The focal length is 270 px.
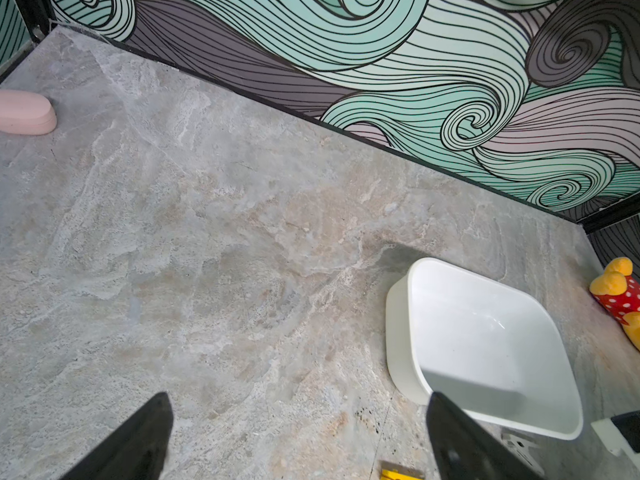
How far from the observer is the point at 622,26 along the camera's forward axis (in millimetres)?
450

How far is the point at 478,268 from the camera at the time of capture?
0.501m

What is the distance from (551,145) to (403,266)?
0.452m

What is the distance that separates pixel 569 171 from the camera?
2.184 feet

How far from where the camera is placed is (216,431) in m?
0.243

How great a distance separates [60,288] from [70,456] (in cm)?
13.3

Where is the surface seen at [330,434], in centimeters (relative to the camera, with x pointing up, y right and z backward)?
(-18.8, 0.9, -28.1)

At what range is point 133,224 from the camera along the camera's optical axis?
293 mm

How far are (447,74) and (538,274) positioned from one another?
0.394 m

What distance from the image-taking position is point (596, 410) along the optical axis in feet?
1.500

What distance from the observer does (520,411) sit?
39.0 cm

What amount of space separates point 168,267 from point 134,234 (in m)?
0.053

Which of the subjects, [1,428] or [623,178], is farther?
[623,178]

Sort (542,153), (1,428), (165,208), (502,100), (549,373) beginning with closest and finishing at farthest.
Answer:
1. (1,428)
2. (165,208)
3. (549,373)
4. (502,100)
5. (542,153)

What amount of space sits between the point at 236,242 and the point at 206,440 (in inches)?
7.56

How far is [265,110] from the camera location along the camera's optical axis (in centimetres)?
46.5

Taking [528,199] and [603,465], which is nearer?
[603,465]

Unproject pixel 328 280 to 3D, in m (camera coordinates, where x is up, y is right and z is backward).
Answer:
(-0.051, 0.009, -0.363)

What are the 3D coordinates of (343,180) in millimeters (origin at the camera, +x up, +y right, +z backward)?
(93, 36, -464)

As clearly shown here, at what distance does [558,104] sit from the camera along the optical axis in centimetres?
54.1

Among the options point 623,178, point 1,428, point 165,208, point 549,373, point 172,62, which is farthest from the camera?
point 623,178

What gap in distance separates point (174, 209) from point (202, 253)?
0.210 ft

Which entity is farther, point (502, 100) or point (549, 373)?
point (502, 100)
